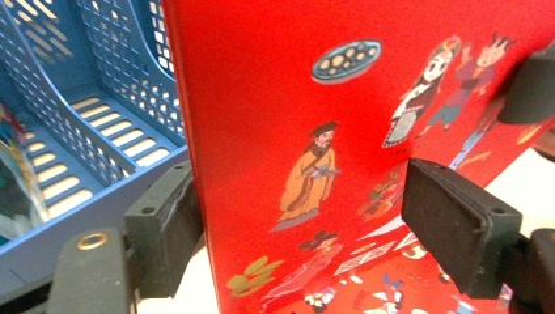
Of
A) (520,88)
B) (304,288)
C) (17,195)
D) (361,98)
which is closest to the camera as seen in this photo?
(361,98)

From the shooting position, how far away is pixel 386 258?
209 mm

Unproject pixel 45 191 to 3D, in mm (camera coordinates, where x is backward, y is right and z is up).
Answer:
(-253, -208, -32)

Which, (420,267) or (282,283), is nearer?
(282,283)

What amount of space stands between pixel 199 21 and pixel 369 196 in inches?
3.34

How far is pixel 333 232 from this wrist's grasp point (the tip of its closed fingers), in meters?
0.028

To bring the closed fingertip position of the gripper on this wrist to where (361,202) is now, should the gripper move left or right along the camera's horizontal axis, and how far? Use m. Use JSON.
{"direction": "right", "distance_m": 0.020}

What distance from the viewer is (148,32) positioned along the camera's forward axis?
38.2 cm

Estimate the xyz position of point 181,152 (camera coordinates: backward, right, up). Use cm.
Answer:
(-18.7, -6.3, 0.3)

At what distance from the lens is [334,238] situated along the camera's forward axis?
0.416ft

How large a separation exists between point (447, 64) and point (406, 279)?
0.185m

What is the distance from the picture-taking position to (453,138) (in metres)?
0.097

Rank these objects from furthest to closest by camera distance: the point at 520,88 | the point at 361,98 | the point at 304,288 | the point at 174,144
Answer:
the point at 174,144 → the point at 304,288 → the point at 520,88 → the point at 361,98

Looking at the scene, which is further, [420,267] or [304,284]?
[420,267]

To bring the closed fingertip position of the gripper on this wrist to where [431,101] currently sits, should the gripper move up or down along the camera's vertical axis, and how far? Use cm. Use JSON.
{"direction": "up", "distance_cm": 2.2}

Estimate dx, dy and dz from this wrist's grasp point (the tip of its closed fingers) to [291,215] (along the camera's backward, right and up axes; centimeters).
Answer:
(2.4, -0.6, -1.2)

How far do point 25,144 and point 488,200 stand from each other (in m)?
0.374

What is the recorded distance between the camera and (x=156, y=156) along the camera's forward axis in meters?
0.299

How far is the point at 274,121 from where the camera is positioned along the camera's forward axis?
0.190ft

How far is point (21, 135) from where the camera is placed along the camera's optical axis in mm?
285

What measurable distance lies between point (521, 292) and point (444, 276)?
6.95 inches

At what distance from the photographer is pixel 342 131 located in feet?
0.228

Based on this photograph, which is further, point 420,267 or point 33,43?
point 33,43

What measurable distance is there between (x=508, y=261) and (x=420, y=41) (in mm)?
53

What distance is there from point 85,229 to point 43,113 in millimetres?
179

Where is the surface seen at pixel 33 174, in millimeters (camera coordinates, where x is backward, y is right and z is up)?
(-253, -219, -16)

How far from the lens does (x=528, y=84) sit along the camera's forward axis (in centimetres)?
8.5
